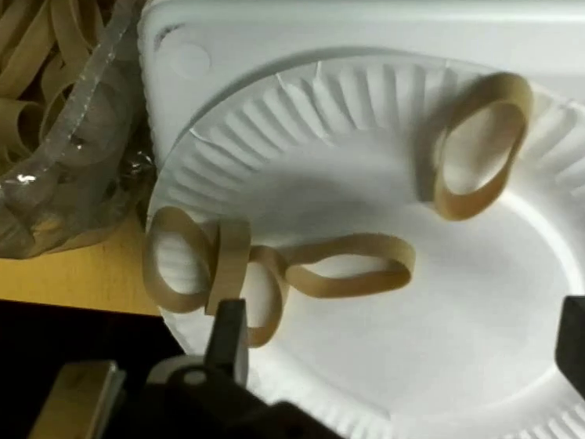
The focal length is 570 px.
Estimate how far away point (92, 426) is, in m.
0.098
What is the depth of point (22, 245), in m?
0.236
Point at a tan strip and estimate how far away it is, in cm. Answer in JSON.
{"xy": [500, 90], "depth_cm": 17.2}
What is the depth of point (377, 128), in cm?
20.2
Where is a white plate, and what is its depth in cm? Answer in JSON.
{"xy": [416, 362], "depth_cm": 27.5}
